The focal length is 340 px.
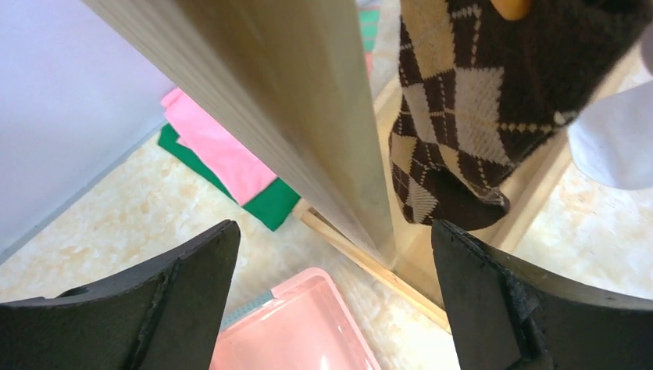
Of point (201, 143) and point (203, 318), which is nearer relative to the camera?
point (203, 318)

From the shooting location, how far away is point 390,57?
1.668 feet

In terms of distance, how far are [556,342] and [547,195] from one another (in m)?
0.411

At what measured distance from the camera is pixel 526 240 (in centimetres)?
41.8

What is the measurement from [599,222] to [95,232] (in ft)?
2.304

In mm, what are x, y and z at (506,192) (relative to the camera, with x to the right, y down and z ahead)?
(231, 10, 427)

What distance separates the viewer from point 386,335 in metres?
0.420

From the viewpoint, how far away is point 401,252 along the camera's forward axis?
0.435 m

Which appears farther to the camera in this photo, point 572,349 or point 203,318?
point 203,318

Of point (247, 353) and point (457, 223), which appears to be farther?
point (247, 353)

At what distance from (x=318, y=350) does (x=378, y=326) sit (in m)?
0.082

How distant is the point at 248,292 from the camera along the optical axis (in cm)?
45.9

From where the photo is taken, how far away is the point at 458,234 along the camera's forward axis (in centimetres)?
11.9

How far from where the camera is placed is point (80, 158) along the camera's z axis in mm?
507

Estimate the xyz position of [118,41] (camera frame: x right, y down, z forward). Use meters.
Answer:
(-0.261, -0.180, 0.424)

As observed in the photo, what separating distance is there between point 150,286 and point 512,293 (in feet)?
0.281

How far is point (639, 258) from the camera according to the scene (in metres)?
0.393

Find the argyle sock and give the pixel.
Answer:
(481, 98)
